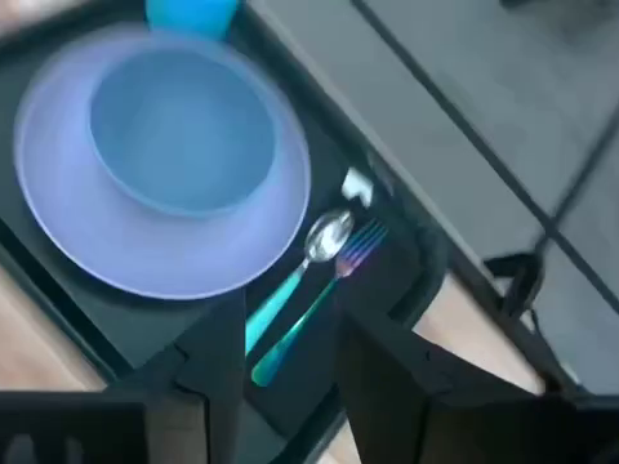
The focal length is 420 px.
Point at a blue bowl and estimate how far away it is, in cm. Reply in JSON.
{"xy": [182, 123], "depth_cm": 36.1}
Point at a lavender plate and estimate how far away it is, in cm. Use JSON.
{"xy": [79, 245], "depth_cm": 31.4}
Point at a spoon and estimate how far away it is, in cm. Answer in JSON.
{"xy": [325, 237], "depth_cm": 41.3}
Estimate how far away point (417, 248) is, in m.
0.463
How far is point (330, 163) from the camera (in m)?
0.455
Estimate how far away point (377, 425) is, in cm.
7.6
